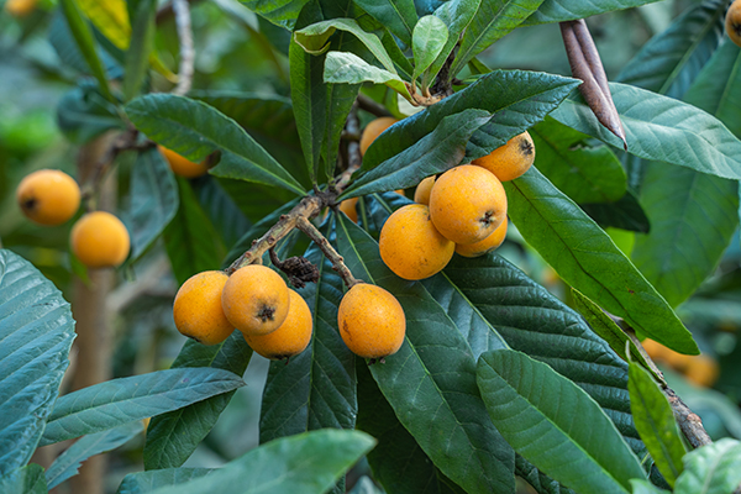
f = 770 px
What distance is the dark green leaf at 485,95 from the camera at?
I'd estimate 37 cm.
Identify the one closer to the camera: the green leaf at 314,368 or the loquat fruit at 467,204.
The loquat fruit is closest.
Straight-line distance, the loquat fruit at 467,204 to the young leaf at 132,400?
19 cm
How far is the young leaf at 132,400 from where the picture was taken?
Around 39 cm.
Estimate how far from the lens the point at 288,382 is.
It's roughly 42 cm from the lens.
